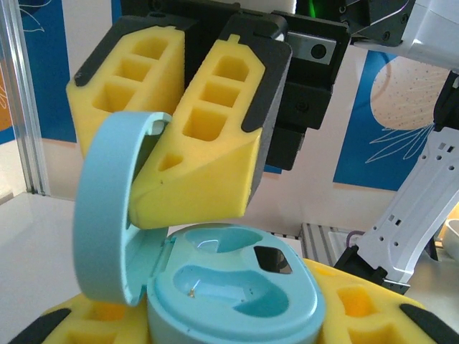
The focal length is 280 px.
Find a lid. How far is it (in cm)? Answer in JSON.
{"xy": [115, 254], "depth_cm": 5.4}
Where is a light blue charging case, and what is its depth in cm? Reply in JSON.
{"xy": [222, 283], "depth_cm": 7.0}
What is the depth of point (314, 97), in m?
0.12
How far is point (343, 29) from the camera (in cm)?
11.1
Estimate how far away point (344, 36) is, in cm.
11.2
